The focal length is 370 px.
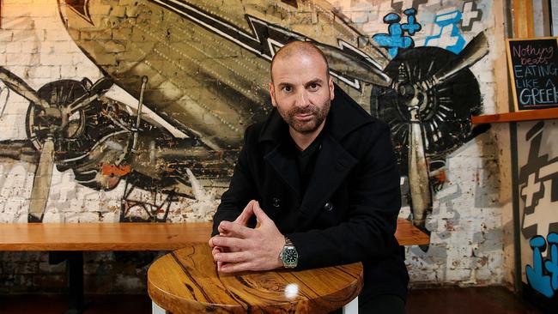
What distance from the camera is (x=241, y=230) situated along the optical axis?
1195mm

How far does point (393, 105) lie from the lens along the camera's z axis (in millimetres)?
2939

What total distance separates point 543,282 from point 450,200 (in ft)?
2.59

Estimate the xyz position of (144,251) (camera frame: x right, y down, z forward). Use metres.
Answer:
(-1.05, 0.74, 2.94)

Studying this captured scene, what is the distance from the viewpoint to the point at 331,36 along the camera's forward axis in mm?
2930

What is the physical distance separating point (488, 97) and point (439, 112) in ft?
1.34

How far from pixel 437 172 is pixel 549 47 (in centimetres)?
117

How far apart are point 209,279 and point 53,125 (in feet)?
7.92

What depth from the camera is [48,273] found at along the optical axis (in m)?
2.95

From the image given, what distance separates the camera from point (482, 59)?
2.93m

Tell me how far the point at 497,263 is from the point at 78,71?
3.61 m

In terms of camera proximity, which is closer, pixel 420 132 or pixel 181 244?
pixel 181 244

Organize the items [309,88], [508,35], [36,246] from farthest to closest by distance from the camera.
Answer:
[508,35] → [36,246] → [309,88]

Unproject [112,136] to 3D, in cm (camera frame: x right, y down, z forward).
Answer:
(-130, -16, 292)

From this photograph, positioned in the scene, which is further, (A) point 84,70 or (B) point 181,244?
(A) point 84,70

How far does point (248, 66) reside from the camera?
2.92 metres

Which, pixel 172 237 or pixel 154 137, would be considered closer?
pixel 172 237

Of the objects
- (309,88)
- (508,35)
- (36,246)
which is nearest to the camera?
(309,88)

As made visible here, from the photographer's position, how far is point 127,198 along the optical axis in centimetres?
292

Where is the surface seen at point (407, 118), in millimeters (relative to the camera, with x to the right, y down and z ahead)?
(1008, -300, 2939)

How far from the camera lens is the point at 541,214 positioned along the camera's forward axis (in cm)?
249

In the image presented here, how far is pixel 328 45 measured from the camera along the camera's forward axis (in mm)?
2930

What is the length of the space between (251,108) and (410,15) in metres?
1.44
